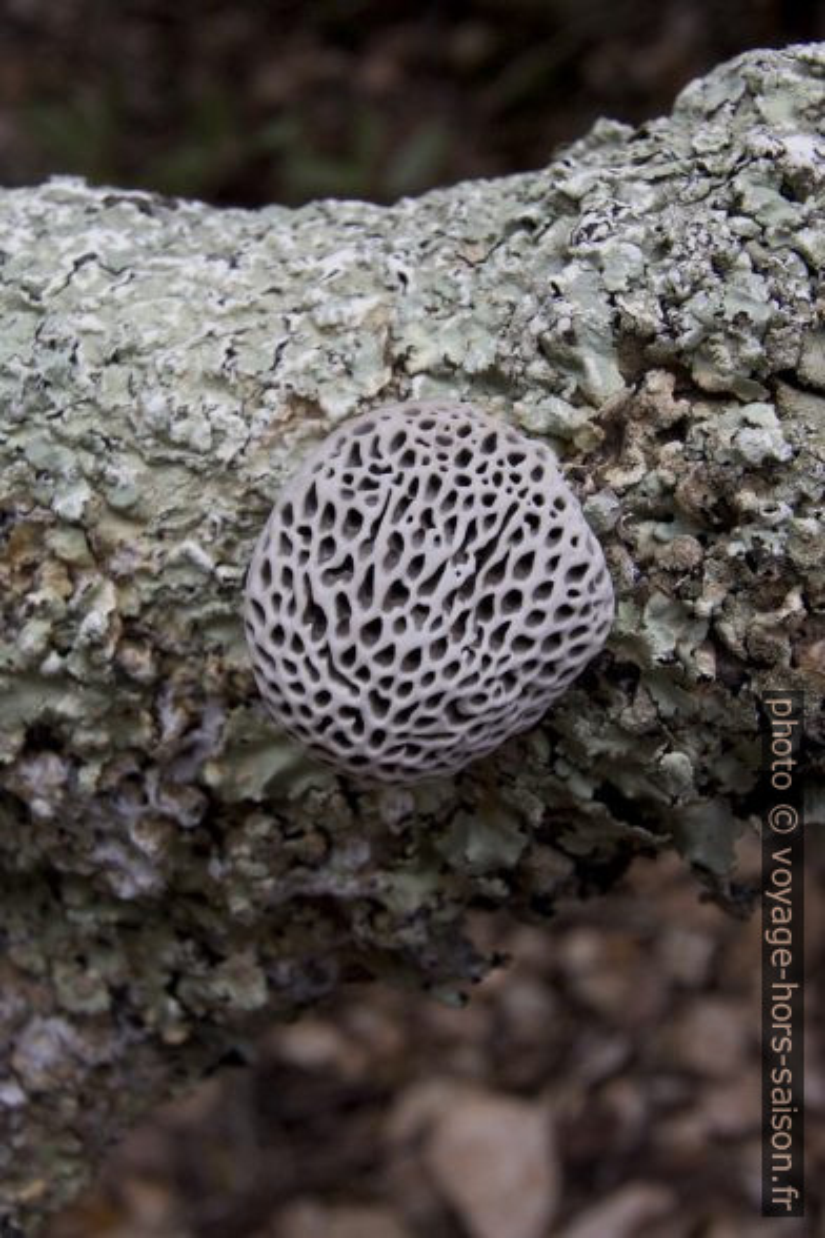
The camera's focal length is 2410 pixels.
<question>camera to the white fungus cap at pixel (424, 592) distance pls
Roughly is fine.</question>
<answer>Around 25 centimeters.</answer>
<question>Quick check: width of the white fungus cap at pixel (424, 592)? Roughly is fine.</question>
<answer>Just about 4 centimeters.</answer>
